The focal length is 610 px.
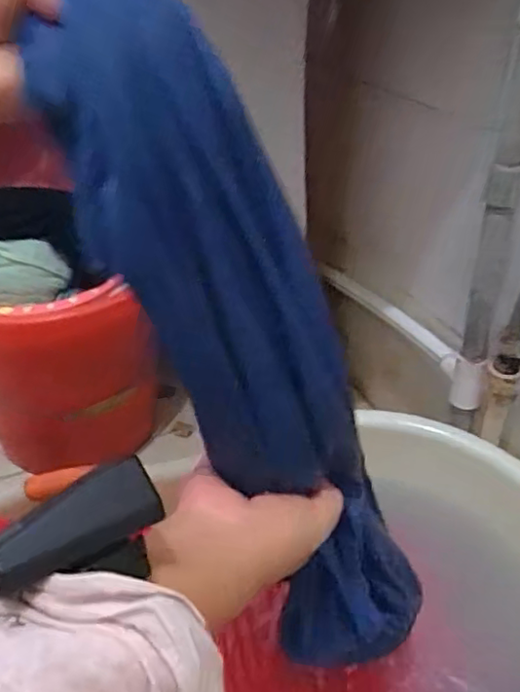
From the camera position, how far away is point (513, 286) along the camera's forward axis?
621 mm

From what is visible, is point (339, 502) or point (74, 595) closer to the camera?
point (74, 595)

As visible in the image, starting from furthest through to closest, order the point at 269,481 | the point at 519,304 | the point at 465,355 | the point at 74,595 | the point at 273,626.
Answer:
the point at 465,355, the point at 519,304, the point at 273,626, the point at 269,481, the point at 74,595

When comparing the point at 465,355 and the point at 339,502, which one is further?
the point at 465,355

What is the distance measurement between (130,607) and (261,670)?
0.337m

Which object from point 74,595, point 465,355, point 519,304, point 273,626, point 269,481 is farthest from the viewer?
point 465,355

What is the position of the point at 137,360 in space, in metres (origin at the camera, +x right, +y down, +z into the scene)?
(-0.150, 0.017, 0.738)

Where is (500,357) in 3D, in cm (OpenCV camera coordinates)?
(24.9, 1.1, 64.5)

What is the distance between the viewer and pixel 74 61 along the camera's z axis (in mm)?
277

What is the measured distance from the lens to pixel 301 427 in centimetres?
33.5

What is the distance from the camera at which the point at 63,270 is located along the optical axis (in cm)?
71.6

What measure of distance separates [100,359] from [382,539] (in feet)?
1.434

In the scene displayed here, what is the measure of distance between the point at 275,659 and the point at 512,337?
38.5cm

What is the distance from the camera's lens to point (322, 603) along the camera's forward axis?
1.374 ft

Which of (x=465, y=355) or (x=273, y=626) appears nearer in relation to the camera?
(x=273, y=626)

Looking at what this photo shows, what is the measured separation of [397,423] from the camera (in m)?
0.704

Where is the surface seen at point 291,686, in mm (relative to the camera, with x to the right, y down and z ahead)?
(25, 277, 510)

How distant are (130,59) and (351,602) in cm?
36.2

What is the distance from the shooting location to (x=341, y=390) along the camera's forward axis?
0.340 metres

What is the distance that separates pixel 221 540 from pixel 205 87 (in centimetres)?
22.3

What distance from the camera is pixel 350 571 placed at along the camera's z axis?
0.417m

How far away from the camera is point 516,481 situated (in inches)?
24.73

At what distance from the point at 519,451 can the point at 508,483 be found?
6.1 centimetres
